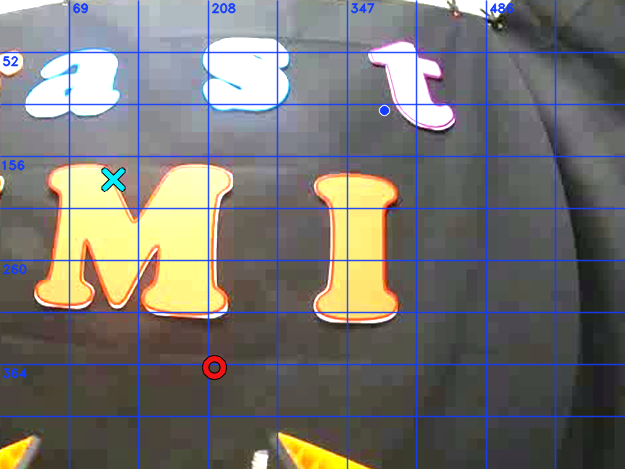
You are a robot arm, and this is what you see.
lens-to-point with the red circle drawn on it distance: 71.7 centimeters
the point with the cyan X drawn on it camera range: 78.7 centimeters
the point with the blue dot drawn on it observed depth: 92.8 centimeters
